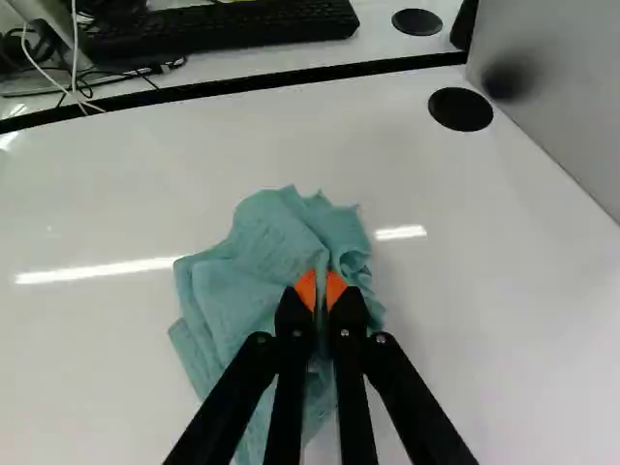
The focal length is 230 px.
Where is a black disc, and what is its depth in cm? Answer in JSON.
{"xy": [460, 109], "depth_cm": 32.5}
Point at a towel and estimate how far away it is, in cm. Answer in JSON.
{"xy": [256, 275], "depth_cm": 19.3}
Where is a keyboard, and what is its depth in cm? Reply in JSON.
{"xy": [223, 26], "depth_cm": 36.2}
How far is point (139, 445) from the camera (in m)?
0.181
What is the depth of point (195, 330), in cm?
19.9
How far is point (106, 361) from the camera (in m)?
0.210
